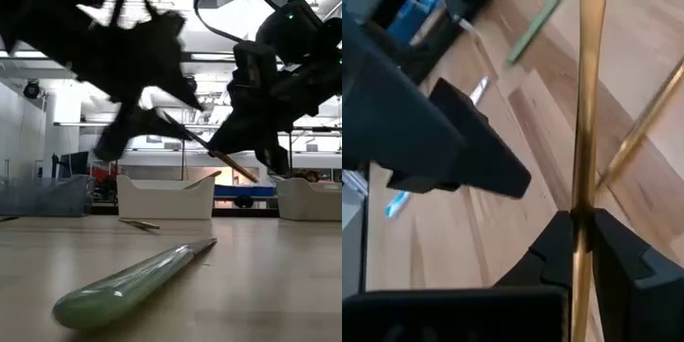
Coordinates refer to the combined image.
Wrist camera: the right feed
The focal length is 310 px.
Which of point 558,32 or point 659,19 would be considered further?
point 558,32

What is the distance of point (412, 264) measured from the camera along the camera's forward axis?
0.374m

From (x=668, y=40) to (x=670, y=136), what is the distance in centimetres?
8.0

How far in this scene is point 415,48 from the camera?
516mm

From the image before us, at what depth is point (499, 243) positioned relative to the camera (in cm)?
27.8

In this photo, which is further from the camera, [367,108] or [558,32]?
[558,32]

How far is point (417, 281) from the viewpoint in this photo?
35.3 centimetres

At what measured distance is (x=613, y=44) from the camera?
0.839ft

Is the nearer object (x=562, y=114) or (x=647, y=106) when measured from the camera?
(x=647, y=106)

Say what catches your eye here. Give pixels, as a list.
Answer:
- bronze fork (588, 104)

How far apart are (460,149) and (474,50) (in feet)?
1.283

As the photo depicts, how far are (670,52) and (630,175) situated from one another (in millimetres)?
97

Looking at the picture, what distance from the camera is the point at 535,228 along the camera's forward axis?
0.830 feet

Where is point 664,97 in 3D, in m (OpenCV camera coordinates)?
(0.106, -0.052, 0.204)

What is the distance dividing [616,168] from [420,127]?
15.9 cm

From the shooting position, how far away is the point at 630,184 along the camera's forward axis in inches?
7.98

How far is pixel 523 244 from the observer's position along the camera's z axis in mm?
256

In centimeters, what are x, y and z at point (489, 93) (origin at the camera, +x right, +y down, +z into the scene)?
(-2.6, -9.3, 37.6)
